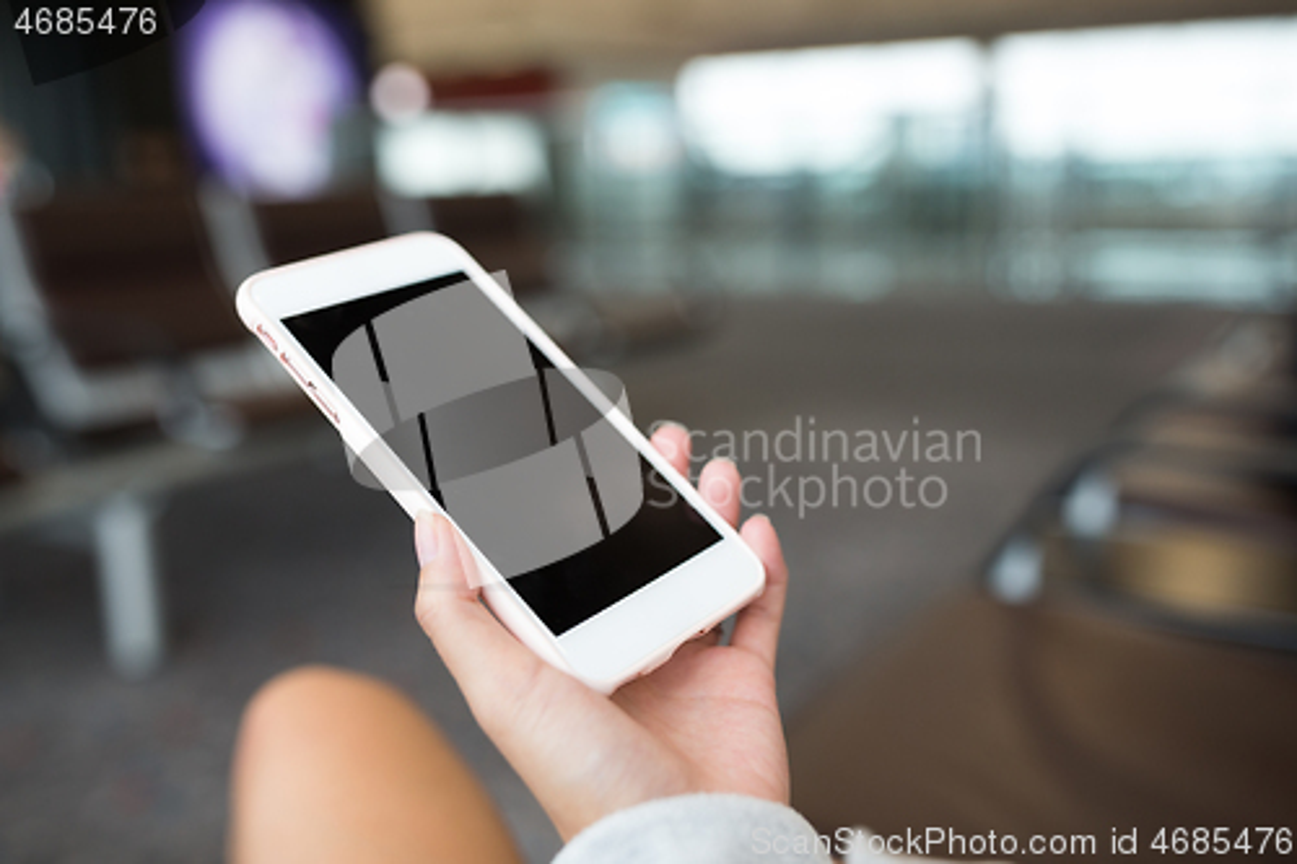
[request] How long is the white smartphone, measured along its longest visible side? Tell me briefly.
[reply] That's around 5.4 inches.
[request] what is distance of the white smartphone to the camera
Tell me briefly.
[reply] Maybe 15.5 inches.
